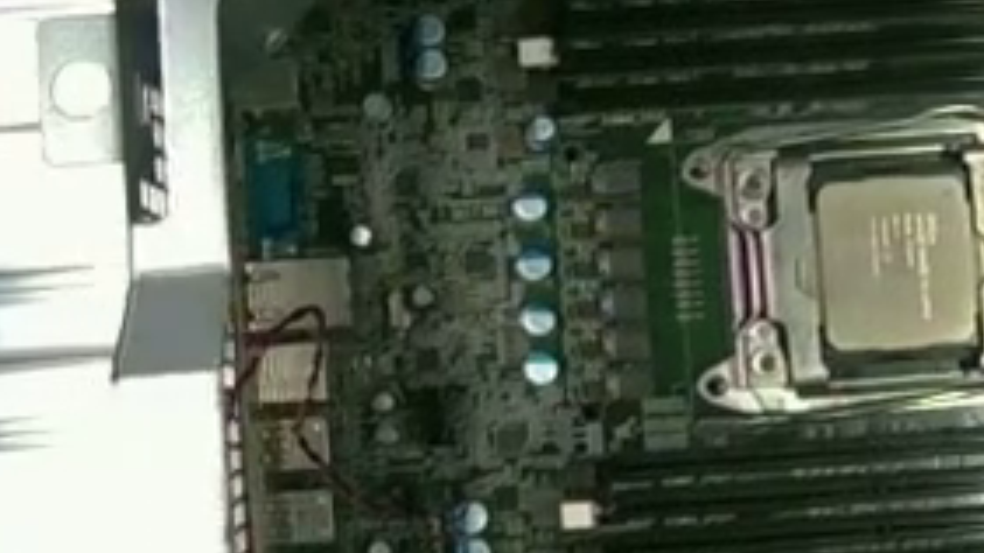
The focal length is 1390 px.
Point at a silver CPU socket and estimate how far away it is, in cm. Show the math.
Pixel: (894, 271)
Endpoints: (875, 127), (896, 400)
Size in pixels = √((896 - 875)² + (400 - 127)²) = 274 px
Physical size ≈ 7.0 cm
Distance from the camera = focal length · physical size / size in pixels = 1390 · 7.0 / 274 = 35.5 cm
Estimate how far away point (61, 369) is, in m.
0.373
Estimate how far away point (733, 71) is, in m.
0.360
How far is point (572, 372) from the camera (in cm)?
35.7
